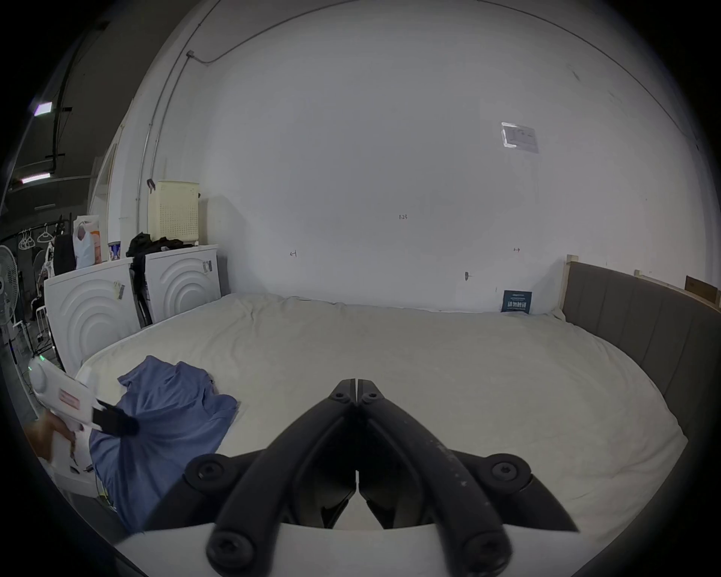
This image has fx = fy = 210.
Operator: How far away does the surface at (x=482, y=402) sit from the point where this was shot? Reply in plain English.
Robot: Approximately 38 cm.
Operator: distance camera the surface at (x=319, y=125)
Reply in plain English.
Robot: Somewhere near 101 cm.
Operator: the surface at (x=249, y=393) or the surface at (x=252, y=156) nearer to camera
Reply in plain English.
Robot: The surface at (x=249, y=393) is the nearer one.
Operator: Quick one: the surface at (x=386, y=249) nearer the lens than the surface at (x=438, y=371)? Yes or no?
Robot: no
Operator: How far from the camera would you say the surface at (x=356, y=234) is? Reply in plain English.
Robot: About 111 cm.
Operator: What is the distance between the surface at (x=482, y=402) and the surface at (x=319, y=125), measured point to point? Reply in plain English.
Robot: Around 147 cm.
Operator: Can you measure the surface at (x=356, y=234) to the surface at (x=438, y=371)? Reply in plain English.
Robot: Roughly 82 cm in a straight line.
